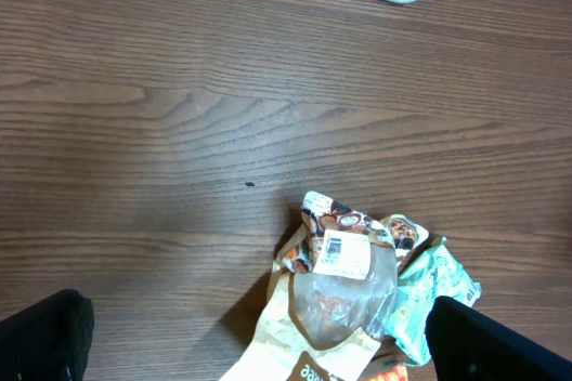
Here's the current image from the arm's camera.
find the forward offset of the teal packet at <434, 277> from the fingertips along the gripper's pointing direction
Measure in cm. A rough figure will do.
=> 20
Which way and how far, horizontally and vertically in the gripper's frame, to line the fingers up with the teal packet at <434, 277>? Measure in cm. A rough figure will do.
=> right: 18 and down: 16
